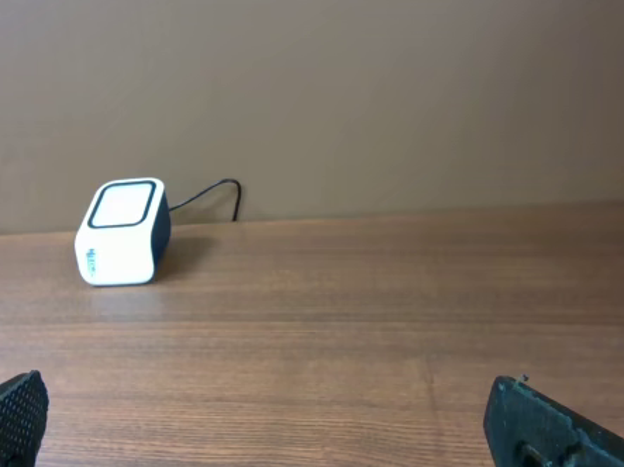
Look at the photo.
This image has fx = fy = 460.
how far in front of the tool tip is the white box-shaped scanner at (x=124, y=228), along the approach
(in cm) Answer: 38.5 centimeters
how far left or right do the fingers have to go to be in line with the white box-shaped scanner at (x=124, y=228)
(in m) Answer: left by 0.159 meters
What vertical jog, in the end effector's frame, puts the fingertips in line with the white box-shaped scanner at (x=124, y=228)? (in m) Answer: down by 0.137 meters
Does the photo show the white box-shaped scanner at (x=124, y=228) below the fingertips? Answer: no
